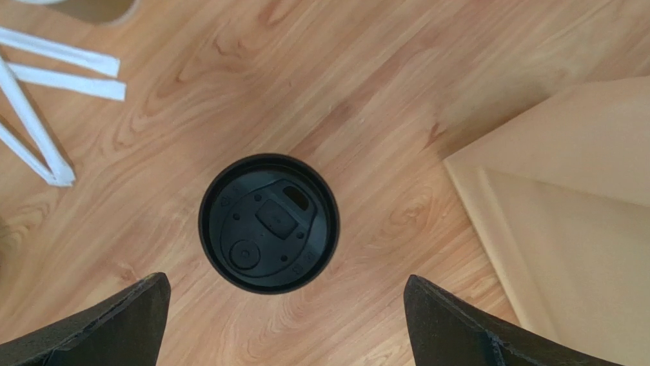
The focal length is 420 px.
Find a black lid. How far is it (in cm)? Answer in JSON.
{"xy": [269, 223], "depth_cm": 25.7}
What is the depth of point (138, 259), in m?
0.362
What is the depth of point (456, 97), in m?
0.337
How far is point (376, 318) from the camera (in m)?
0.369
